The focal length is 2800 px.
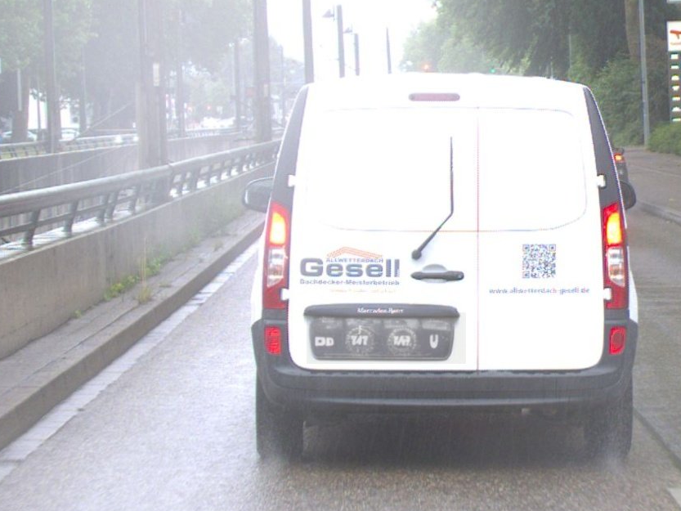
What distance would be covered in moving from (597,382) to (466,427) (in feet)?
1.96

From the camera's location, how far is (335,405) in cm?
1202

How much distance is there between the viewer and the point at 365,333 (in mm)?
11988

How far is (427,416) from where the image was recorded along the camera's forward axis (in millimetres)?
11964

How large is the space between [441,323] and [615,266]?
789 mm

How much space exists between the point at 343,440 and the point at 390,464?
0.49m

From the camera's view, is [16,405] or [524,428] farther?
[16,405]

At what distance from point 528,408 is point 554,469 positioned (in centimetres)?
94

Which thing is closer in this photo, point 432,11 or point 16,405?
point 432,11

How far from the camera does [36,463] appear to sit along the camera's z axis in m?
13.3

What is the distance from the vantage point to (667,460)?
13.3 meters

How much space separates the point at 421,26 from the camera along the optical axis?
11.9 m

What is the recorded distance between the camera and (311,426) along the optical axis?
12.0 meters

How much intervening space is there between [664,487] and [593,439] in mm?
467

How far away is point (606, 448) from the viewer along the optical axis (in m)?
12.1

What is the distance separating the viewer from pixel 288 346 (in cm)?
1202

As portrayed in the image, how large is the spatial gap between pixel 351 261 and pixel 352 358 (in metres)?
0.41

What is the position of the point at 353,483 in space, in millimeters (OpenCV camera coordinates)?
(58, 967, 12000)

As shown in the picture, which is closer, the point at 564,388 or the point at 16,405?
the point at 564,388

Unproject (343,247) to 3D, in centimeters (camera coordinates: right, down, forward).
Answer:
(2, -3, 1201)

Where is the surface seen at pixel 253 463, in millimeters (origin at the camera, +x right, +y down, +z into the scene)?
(-367, 880, 11993)
